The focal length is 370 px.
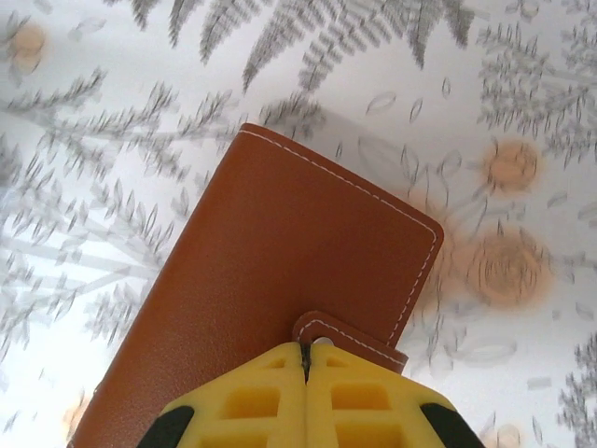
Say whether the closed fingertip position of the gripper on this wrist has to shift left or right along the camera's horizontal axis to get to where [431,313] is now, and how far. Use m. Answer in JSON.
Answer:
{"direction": "right", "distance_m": 0.046}

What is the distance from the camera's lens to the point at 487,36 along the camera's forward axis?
0.141 m

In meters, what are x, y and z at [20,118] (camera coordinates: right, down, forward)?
(-0.099, -0.037, 0.126)

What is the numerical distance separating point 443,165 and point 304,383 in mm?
100

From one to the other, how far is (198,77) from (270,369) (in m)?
0.105

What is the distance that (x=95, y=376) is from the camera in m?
0.123

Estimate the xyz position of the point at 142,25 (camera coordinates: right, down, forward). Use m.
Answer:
(-0.058, -0.072, 0.132)

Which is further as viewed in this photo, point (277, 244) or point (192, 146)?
point (192, 146)

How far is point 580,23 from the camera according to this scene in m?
0.145

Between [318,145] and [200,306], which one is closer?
[200,306]

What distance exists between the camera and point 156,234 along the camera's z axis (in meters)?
0.127

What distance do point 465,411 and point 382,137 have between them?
0.104 metres

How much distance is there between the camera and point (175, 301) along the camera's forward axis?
4.00 inches

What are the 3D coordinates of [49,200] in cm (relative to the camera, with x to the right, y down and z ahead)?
(-8.7, -0.8, 12.5)

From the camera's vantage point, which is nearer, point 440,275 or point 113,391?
point 113,391

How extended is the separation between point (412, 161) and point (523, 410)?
0.100 m

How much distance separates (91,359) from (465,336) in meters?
0.132

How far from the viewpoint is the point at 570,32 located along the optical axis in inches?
5.67

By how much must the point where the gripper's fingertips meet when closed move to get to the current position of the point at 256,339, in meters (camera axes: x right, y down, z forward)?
(-0.014, -0.003, 0.009)

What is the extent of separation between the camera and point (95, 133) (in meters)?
0.128

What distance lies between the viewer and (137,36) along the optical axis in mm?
131

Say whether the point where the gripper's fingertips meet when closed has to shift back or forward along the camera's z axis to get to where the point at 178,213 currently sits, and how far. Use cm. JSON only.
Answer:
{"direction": "forward", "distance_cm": 3.5}

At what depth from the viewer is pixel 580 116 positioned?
142 mm

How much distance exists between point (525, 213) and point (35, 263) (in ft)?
0.584

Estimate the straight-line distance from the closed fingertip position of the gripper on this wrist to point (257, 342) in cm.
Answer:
1.6
